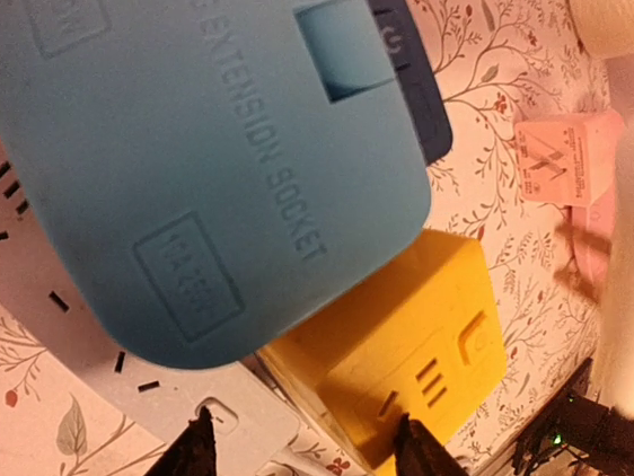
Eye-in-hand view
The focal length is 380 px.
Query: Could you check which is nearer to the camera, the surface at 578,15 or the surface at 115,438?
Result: The surface at 115,438.
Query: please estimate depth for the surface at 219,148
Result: 4.3 cm.
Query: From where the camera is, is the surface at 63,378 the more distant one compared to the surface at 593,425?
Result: No.
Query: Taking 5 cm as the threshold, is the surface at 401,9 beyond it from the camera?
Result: Yes.
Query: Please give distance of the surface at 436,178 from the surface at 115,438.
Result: 21.1 cm.
